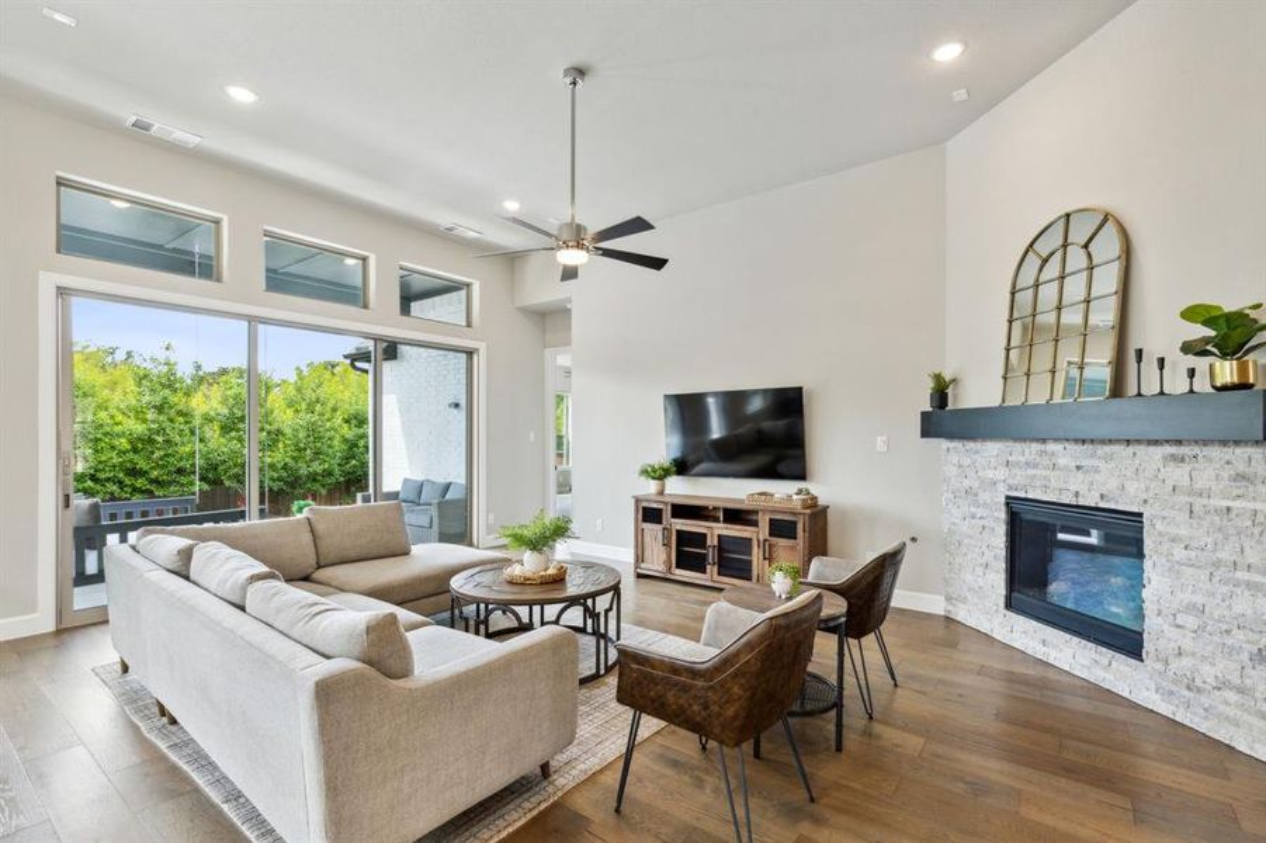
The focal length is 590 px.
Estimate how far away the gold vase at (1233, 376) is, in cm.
263.1
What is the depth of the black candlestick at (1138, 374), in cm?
304.4
